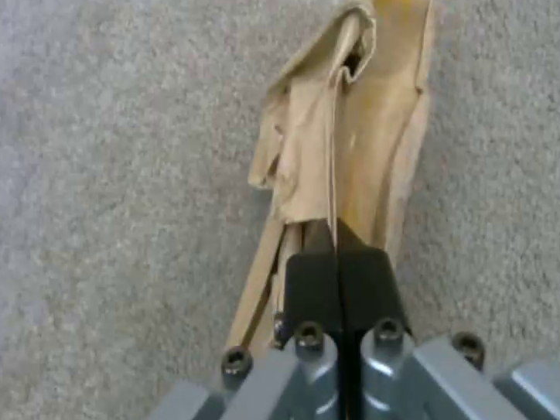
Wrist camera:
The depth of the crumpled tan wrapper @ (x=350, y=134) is 5.8 inches.
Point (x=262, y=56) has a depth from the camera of 7.4 inches.
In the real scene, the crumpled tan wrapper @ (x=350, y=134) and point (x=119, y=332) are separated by 4.6 inches, point to point.
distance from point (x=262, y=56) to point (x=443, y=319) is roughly 4.9 inches
